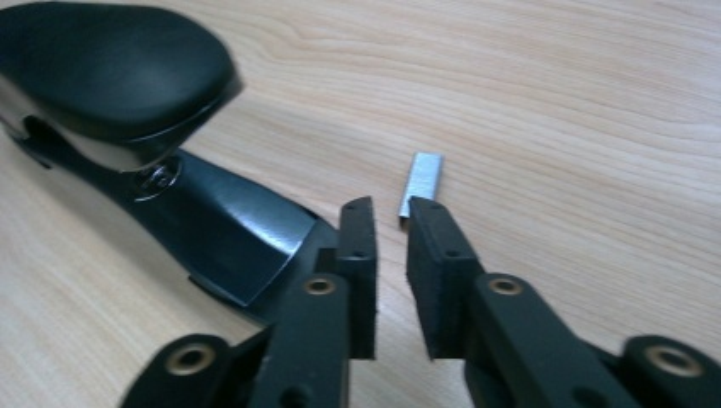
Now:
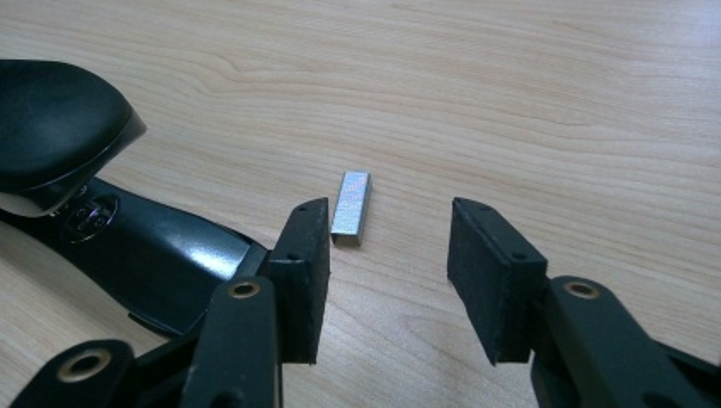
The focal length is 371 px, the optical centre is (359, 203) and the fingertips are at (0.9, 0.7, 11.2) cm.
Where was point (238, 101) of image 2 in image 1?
[302, 69]
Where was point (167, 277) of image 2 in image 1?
[229, 245]
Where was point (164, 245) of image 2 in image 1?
[227, 212]
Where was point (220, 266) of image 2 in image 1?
[283, 238]
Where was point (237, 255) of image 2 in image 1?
[301, 229]
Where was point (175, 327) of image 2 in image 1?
[236, 295]
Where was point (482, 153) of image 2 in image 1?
[565, 145]
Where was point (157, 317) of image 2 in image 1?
[217, 283]
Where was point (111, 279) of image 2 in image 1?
[173, 241]
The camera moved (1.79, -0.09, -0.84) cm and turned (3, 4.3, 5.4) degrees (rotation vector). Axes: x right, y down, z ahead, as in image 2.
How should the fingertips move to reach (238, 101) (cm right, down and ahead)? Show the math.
Same point in image 1: (302, 69)
Lens distortion: small
Corrected for the turn = (302, 69) rotated by (-3, -4.3, -5.4) degrees = (263, 96)
Shift in x = 263 - 238 = 25 px
Pixels from centre = 263 - 359 = -96 px
Depth = (focal length * move right - pixels from centre * move ahead) / shift = (371 * 1.79 - (-96) * (-0.84)) / 25 = (664.09 - 80.64) / 25 = 583.45 / 25 = 23.3 cm
Right of the camera = (x - centre x) * depth / focal length = (238 - 359) * 23.3 / 371 = -7.6 cm
Down from the camera = (y - centre y) * depth / focal length = (101 - 203) * 23.3 / 371 = -6.4 cm
From the fingertips = (right, down, depth) - fingertips = (-7.6, -6.4, 23.3) - (0.9, 0.7, 11.2) = (-8.5, -7.1, 12.1) cm
Between the fingers? no
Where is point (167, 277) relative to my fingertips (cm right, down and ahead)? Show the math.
Same point in image 1: (229, 245)
Lens distortion: small
Corrected for the turn = (229, 245) rotated by (-3, -4.3, -5.4) degrees = (201, 280)
Shift in x = 201 - 167 = 34 px
Pixels from centre = 201 - 359 = -158 px
Depth = (focal length * move right - pixels from centre * move ahead) / shift = (371 * 1.79 - (-158) * (-0.84)) / 34 = (664.09 - 132.72) / 34 = 531.37 / 34 = 15.6 cm
Right of the camera = (x - centre x) * depth / focal length = (167 - 359) * 15.6 / 371 = -8.1 cm
Down from the camera = (y - centre y) * depth / focal length = (277 - 203) * 15.6 / 371 = 3.1 cm
From the fingertips = (right, down, depth) - fingertips = (-8.1, 3.1, 15.6) - (0.9, 0.7, 11.2) = (-9.0, 2.4, 4.4) cm
Between the fingers? no
